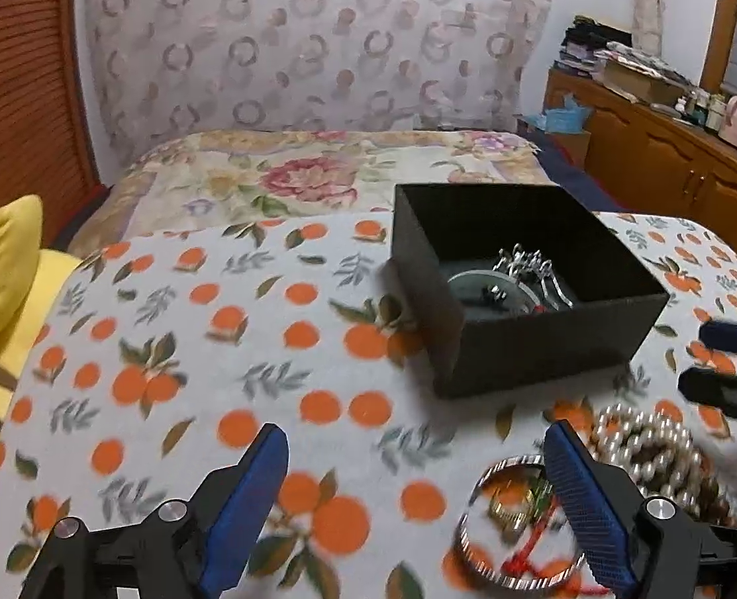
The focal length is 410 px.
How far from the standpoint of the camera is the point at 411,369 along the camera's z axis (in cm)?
21.2

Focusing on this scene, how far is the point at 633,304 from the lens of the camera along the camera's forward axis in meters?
0.172

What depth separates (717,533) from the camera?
5.2cm

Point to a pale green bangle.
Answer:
(487,287)

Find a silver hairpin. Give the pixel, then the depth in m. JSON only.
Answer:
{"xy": [534, 271], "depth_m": 0.262}

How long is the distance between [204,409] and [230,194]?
34.54 inches

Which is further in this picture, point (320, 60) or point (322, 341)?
point (320, 60)

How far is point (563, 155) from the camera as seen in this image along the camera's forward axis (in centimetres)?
126.4

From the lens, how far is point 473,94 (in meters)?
1.909

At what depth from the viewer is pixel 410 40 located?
1.710 m

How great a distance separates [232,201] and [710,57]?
2.104 m

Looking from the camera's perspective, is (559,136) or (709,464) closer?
(709,464)

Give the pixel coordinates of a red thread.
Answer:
(520,564)

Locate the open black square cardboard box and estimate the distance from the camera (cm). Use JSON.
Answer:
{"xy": [543, 344], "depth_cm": 17.8}

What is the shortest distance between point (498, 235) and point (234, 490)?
250mm

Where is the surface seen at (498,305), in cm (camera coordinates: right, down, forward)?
(8.1, 0.3, 24.6)

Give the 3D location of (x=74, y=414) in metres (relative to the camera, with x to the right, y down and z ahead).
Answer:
(-0.170, 0.060, 0.180)

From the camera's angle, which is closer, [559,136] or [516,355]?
[516,355]

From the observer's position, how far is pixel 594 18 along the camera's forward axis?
1.624 m

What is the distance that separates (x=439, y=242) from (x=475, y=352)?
4.78 inches

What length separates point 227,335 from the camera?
0.229 m
